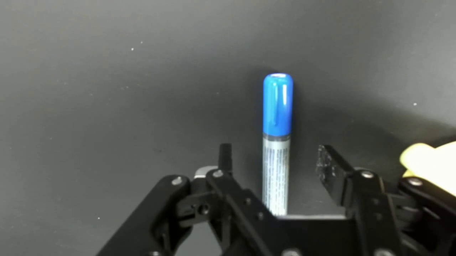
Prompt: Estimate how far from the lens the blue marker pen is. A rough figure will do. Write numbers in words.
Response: fifteen centimetres

